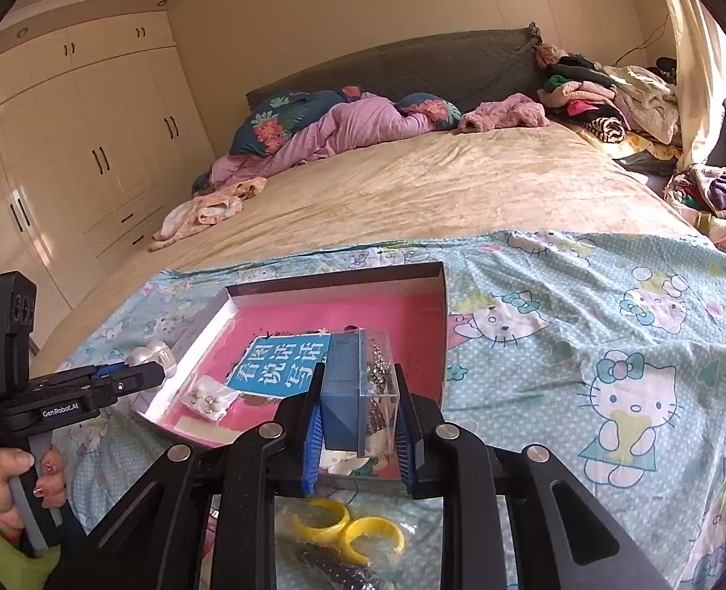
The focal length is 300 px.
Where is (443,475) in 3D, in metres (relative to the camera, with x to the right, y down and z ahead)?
(0.020, 0.044, 0.063)

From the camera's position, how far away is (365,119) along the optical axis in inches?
50.06

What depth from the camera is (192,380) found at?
310mm

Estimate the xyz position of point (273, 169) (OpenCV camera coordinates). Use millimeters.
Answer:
(-449, -638, 1398)

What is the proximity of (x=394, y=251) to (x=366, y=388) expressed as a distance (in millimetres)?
346

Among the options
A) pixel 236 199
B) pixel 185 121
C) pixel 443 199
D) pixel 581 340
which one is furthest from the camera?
pixel 185 121

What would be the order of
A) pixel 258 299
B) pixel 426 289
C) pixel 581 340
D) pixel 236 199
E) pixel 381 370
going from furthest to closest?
pixel 236 199 > pixel 258 299 > pixel 426 289 > pixel 581 340 > pixel 381 370

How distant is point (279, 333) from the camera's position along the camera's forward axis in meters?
0.344

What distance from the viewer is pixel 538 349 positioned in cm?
22.8

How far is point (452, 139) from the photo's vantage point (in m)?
1.044

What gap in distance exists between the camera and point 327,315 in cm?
34.6

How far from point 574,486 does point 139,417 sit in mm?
349

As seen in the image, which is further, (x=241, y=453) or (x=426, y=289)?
(x=426, y=289)

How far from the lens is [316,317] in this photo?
34.9cm

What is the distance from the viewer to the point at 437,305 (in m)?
0.310

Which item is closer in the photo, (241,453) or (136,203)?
(241,453)

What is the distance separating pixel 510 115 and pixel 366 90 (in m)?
1.011

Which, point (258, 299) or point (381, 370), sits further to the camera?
point (258, 299)

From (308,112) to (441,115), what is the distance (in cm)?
65.1

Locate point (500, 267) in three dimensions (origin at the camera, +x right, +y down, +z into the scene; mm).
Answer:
(162, -33, 330)

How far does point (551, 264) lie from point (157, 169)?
109.41 inches

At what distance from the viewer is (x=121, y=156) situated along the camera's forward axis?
5.282ft

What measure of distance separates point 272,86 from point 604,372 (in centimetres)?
253.4
